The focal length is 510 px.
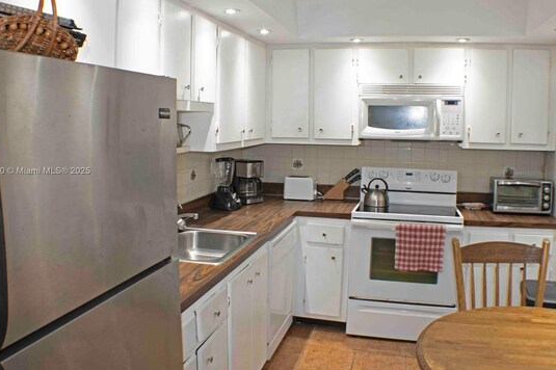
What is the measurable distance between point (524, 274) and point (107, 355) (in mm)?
1955

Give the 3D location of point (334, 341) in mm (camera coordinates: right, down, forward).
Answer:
(413, 1147, 3761)

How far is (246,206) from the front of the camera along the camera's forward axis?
404 cm

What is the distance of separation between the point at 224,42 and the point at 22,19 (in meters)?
2.17

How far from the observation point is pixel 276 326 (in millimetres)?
3491

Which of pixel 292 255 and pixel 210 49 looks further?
pixel 292 255

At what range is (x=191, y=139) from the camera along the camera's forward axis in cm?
315

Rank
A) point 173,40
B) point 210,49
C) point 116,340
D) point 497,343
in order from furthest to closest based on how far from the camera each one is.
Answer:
point 210,49 > point 173,40 > point 497,343 > point 116,340

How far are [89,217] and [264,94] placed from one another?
3.03 meters

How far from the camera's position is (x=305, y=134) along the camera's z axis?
414cm

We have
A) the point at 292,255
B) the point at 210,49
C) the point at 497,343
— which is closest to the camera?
the point at 497,343

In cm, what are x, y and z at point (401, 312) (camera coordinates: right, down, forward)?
(90, 92, 370)

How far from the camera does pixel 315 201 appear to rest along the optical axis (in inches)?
170

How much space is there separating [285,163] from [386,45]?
1.34 metres

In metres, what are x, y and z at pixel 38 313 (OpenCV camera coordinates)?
(-0.50, 0.27, 1.08)

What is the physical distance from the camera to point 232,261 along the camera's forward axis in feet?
8.10

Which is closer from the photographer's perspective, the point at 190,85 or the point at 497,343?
the point at 497,343

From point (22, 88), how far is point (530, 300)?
275 cm

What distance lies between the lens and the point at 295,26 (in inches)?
149

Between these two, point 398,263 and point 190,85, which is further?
point 398,263

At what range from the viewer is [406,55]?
3913 millimetres

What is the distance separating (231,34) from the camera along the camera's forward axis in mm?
3408

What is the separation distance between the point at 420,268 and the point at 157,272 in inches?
94.7
